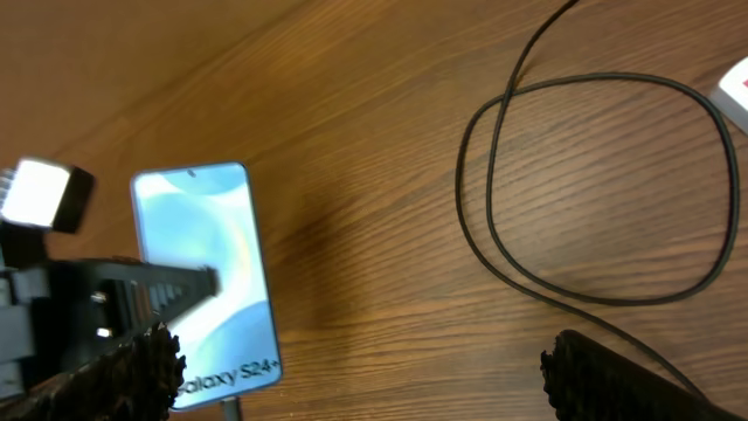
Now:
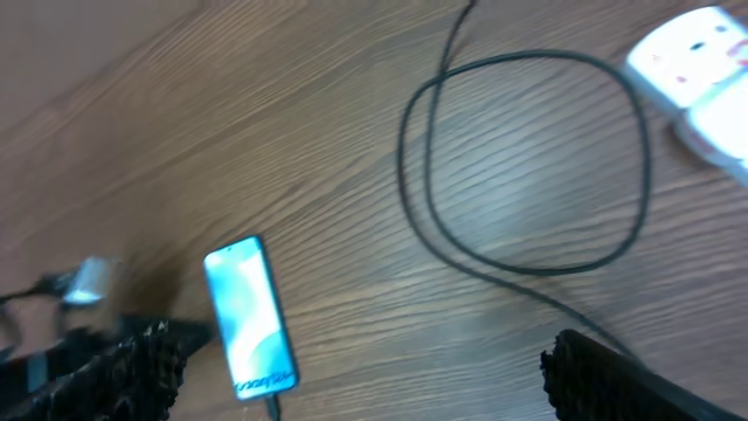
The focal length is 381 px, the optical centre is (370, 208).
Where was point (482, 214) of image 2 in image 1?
[545, 237]
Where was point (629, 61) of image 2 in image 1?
[720, 86]
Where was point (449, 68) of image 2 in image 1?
[516, 87]
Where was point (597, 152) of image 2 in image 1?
[675, 180]
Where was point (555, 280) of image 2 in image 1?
[625, 311]
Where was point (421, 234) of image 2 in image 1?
[480, 253]
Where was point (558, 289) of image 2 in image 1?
[628, 321]
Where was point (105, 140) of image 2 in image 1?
[175, 145]
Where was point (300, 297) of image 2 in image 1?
[352, 308]
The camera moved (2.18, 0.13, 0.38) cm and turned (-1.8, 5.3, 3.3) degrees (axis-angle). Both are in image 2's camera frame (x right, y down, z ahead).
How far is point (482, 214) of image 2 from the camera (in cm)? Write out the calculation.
In image 1: (545, 237)
Lens distortion: small
Corrected for the turn = (545, 237) rotated by (1.8, -5.3, -3.3) degrees = (505, 215)
Disparity in x = 505 - 482 = 23 px
Pixels from centre = 505 - 370 = 135 px
Depth = (focal length * move right - pixels from centre * move ahead) / disparity = (381 * 2.18 - 135 * 0.38) / 23 = (830.58 - 51.3) / 23 = 779.28 / 23 = 33.9 cm
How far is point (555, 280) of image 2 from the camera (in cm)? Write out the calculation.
In image 1: (625, 311)
Lens distortion: small
Corrected for the turn = (625, 311) rotated by (1.8, -5.3, -3.3) degrees = (580, 280)
Disparity in x = 580 - 555 = 25 px
Pixels from centre = 580 - 370 = 210 px
Depth = (focal length * move right - pixels from centre * move ahead) / disparity = (381 * 2.18 - 210 * 0.38) / 25 = (830.58 - 79.8) / 25 = 750.78 / 25 = 30.0 cm
